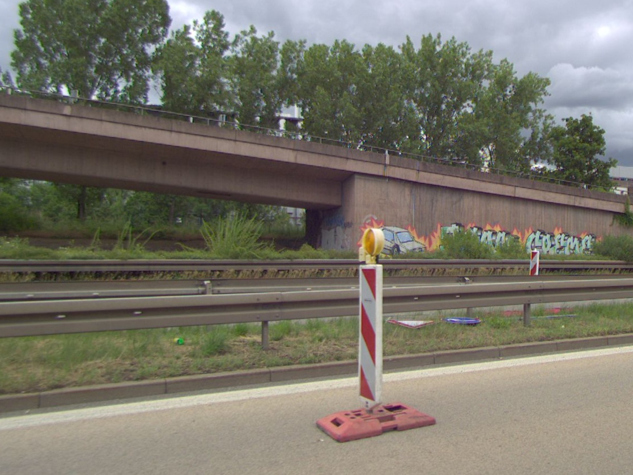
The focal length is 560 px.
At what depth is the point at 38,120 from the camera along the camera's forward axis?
88.0ft

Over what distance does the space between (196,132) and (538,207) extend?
21.8 m

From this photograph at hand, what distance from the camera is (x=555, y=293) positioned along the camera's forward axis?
26.3 ft

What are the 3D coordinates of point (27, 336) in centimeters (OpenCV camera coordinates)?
(-306, 102, 652)

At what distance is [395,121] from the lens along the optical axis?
4516 centimetres

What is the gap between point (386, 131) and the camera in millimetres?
46913

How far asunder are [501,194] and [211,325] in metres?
30.6

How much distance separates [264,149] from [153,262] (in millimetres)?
14217

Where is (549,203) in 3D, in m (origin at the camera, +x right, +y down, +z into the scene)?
(15.61, -2.21, 35.72)

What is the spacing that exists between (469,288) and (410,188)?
25385 mm

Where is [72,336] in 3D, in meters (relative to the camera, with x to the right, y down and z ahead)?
(-2.64, 1.05, 6.61)

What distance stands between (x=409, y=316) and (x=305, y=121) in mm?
45948

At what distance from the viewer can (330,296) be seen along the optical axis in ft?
22.3

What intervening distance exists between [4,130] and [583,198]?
3361 centimetres

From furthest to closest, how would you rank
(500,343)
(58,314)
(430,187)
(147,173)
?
(430,187) → (147,173) → (500,343) → (58,314)

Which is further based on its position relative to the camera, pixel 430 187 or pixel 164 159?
pixel 430 187

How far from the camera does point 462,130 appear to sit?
4911 centimetres

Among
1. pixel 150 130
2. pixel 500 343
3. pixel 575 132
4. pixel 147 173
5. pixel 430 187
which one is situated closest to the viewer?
pixel 500 343

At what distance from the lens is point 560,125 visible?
175ft

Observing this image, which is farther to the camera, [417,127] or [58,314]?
[417,127]

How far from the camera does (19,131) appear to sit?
28525 millimetres

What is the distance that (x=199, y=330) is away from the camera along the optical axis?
7288mm

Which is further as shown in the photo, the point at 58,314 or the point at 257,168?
the point at 257,168
